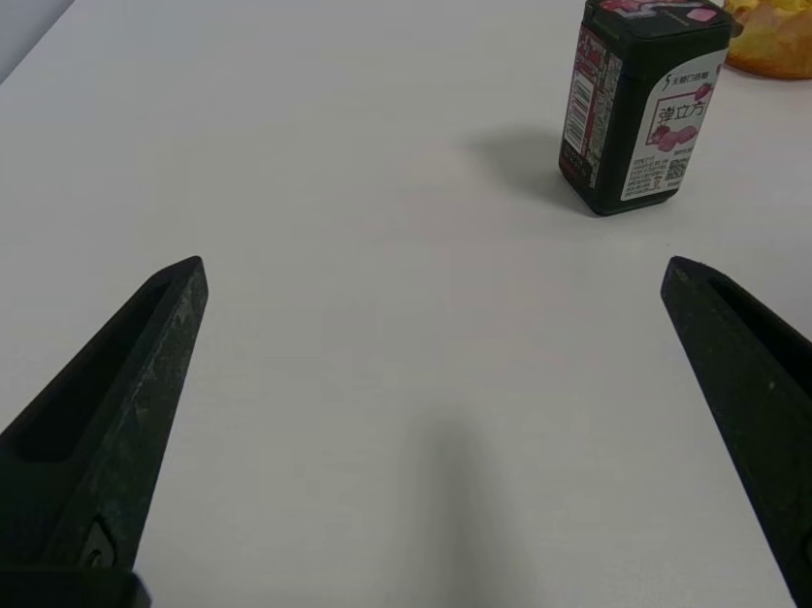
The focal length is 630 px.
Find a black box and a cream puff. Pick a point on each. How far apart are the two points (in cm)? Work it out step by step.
Black box: pixel (644, 98), depth ≈ 22.7 cm
Cream puff: pixel (800, 7), depth ≈ 32.0 cm
Difference across the image ≈ 14.3 cm
Depth difference = 32.0 - 22.7 = 9.3 cm
Straight-line distance = sqrt(difference across the image^2 + depth difference^2) = sqrt(14.3^2 + 9.3^2) = 17.1 cm
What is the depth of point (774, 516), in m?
0.088
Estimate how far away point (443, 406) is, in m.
0.207
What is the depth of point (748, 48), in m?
0.341
